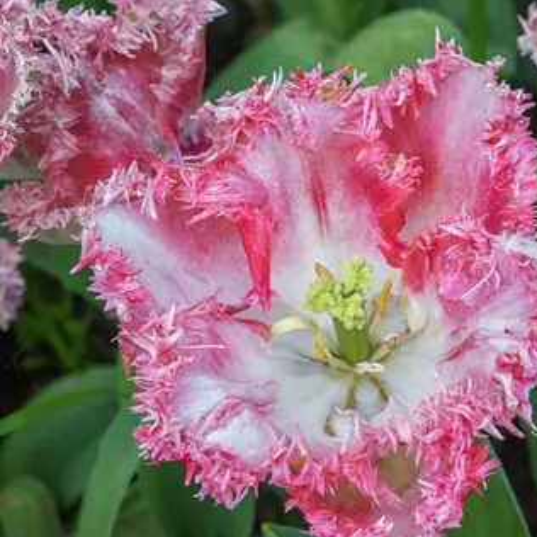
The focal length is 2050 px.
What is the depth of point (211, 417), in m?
0.442
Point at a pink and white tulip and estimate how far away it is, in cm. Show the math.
Pixel: (342, 299)
Edge pixels: (235, 503), (459, 55)
Apparent size = sqrt((459 - 235)^2 + (503 - 55)^2) = 501 px
Real size: about 11.2 cm
Distance = focal length * real size / apparent size = 2050 * 11.2 / 501 = 45.8 cm
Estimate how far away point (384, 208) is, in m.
0.476
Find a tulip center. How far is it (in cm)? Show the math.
Pixel: (352, 323)
Edge pixels: (310, 284), (388, 356)
Apparent size = sqrt((388 - 310)^2 + (356 - 284)^2) = 106 px
Real size: about 2.5 cm
Distance = focal length * real size / apparent size = 2050 * 2.5 / 106 = 48.3 cm
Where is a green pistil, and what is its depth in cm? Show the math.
Pixel: (345, 306)
Edge pixels: (344, 265), (356, 364)
Apparent size = sqrt((356 - 344)^2 + (364 - 265)^2) = 100 px
Real size: about 2.4 cm
Distance = focal length * real size / apparent size = 2050 * 2.4 / 100 = 49.2 cm
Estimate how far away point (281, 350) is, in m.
0.491
